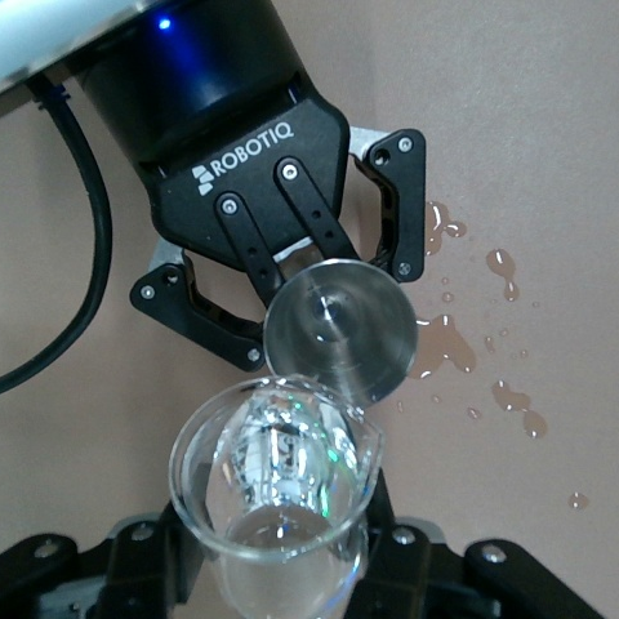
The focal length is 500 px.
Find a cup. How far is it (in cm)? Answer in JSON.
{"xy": [274, 463], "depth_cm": 13.1}
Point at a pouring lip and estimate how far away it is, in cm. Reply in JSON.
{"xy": [213, 542], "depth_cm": 11.9}
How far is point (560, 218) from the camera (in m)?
0.258
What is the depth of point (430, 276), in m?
0.270
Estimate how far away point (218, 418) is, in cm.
14.4
